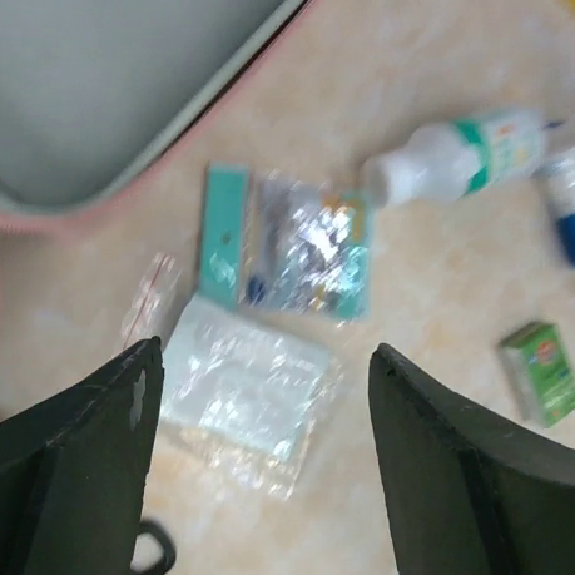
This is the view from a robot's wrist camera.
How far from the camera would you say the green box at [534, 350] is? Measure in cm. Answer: Looks like 33.5 cm.
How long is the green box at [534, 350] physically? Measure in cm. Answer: It's about 6.2 cm long.
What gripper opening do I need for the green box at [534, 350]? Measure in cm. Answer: About 3.7 cm.
